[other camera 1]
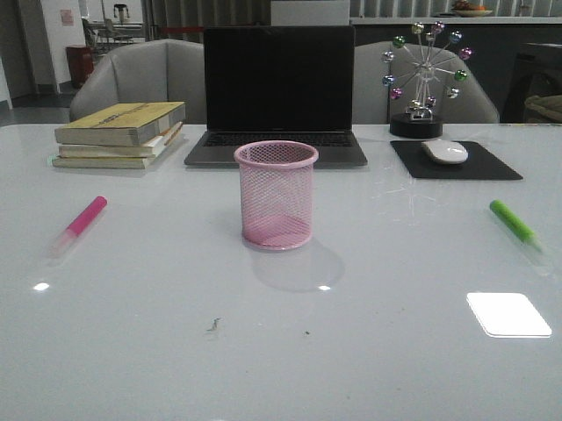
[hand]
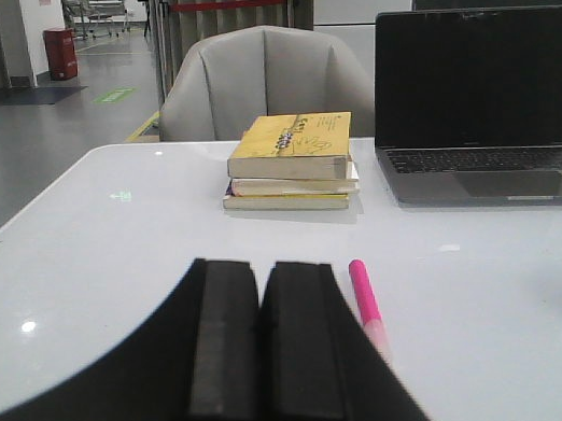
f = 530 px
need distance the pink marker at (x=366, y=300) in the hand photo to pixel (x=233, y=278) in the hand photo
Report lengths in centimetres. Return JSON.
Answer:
{"result_cm": 35.2}
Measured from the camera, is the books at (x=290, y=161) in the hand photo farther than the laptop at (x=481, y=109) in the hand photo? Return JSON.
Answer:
{"result": false}
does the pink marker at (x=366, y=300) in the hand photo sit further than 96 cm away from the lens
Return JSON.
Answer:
{"result": false}
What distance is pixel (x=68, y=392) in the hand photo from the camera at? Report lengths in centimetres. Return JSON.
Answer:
{"result_cm": 7.1}
